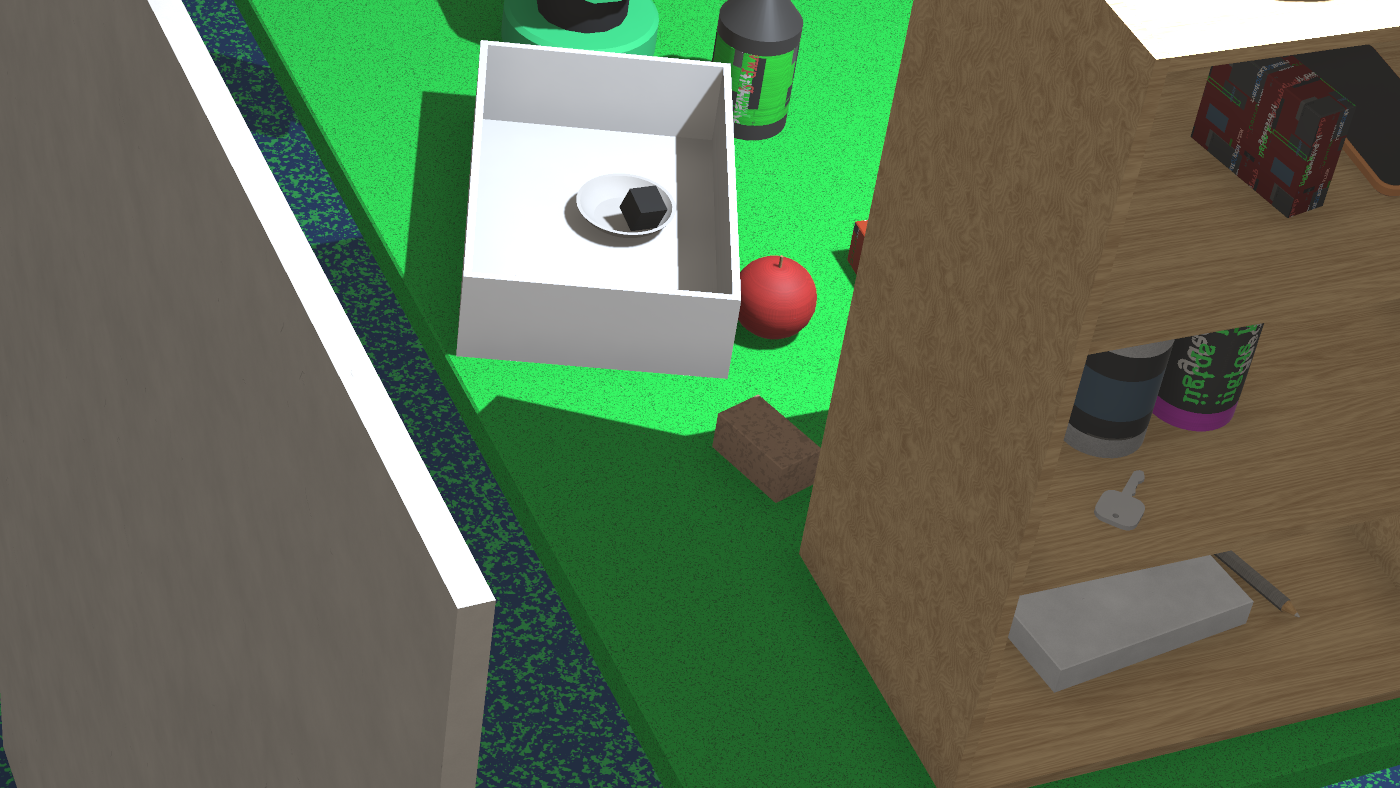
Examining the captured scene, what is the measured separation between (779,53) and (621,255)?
0.226 metres

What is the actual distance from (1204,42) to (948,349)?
31.1 cm

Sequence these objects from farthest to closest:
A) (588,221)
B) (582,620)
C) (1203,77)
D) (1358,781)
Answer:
(1358,781)
(588,221)
(582,620)
(1203,77)

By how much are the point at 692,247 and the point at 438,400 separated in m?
1.303

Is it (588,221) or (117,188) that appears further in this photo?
(588,221)

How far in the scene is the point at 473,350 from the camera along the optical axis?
205.2 cm

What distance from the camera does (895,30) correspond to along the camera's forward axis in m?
2.456

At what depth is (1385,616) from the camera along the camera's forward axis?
6.417 ft

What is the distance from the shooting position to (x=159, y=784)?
85.90 inches

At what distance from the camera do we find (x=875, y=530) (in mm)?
1819

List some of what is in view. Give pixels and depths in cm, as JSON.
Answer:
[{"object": "bowl", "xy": [608, 200], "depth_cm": 220.7}, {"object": "box", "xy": [1275, 129], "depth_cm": 163.5}]

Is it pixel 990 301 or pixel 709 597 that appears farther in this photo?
pixel 709 597

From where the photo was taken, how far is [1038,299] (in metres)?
1.566

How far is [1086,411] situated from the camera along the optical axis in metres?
1.738

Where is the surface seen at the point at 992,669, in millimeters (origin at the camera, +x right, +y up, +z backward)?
(177, -167, -1704)

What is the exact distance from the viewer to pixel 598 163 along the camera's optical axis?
2250 millimetres

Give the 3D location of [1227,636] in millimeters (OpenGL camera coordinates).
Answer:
(360, -166, -1921)

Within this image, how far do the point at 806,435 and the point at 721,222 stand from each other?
0.210m
